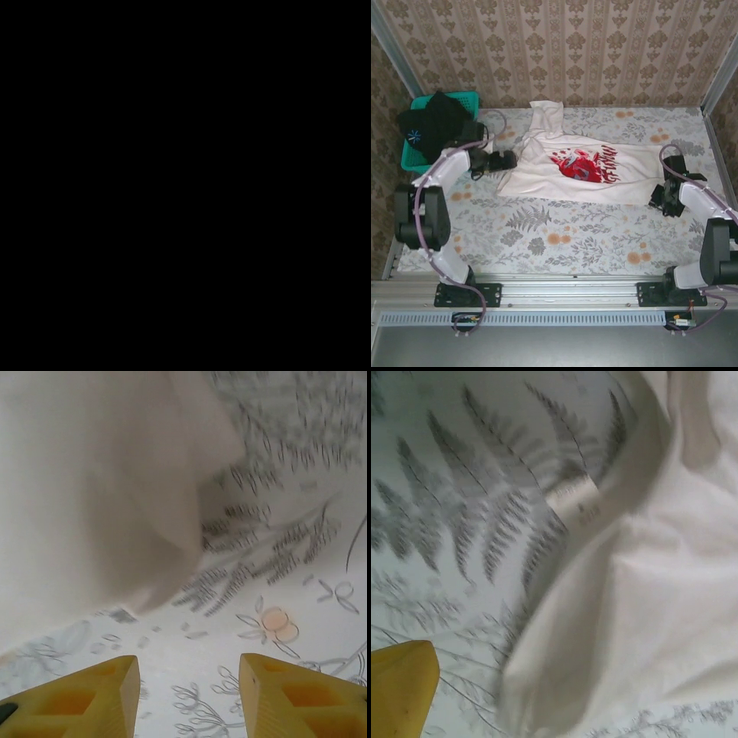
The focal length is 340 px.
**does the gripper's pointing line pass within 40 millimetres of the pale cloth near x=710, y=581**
Nope

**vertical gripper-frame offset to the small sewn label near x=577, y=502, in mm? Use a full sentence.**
Seen from the wrist camera, the small sewn label near x=577, y=502 sits off the gripper axis vertically, at 7 millimetres up.

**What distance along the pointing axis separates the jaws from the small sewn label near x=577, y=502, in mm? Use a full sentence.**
Along the tool axis, the small sewn label near x=577, y=502 sits beyond the tool tip by 95 millimetres.

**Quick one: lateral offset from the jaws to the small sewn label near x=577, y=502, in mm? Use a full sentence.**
Centering the tool tip on the small sewn label near x=577, y=502 calls for a sideways translation of 14 millimetres left.

